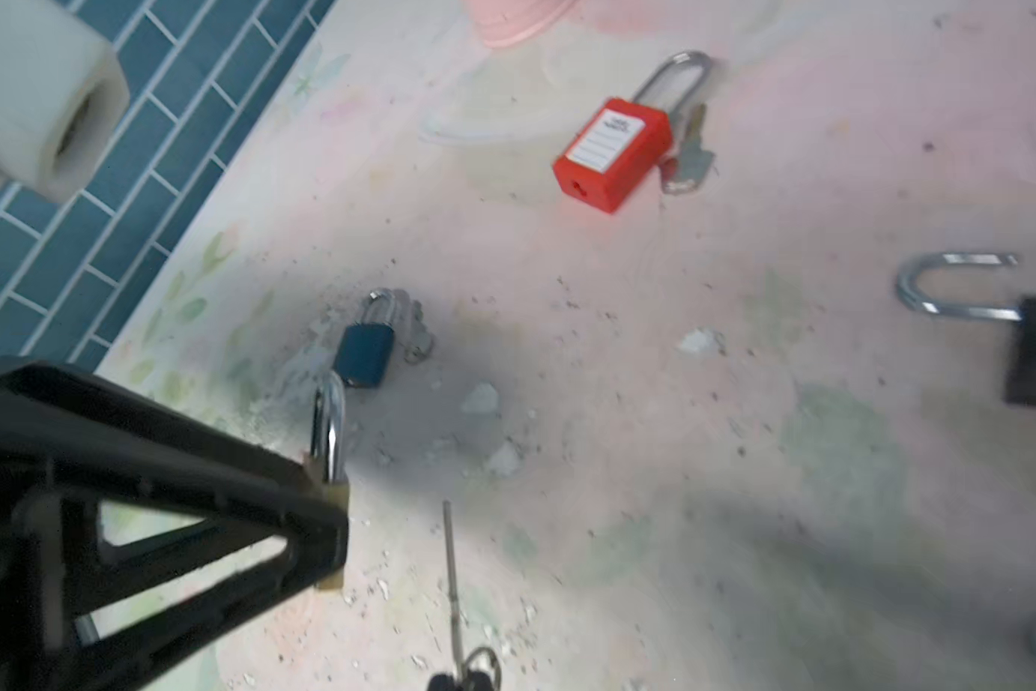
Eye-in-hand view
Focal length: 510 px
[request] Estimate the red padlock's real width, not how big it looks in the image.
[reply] 41 mm
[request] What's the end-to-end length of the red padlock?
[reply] 99 mm
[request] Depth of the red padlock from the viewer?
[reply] 248 mm
